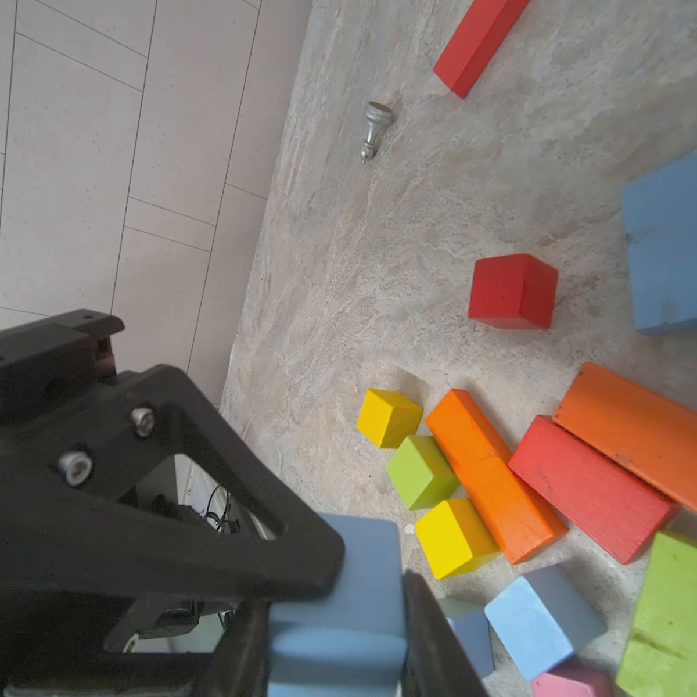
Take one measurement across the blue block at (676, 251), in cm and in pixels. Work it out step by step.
Physical span ≈ 6.2 cm
Edges: (663, 167), (688, 327)
Span in the image = √((688 - 663)² + (327 - 167)²) = 162 px
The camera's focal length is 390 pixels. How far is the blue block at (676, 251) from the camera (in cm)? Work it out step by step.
Depth = focal length × physical span / span in the image = 390 × 6.2 / 162 = 14.9 cm
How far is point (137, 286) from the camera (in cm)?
59.8
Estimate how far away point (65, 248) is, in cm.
54.2
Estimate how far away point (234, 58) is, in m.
0.547
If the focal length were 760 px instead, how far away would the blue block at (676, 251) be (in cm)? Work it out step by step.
Depth = focal length × physical span / span in the image = 760 × 6.2 / 162 = 29.1 cm
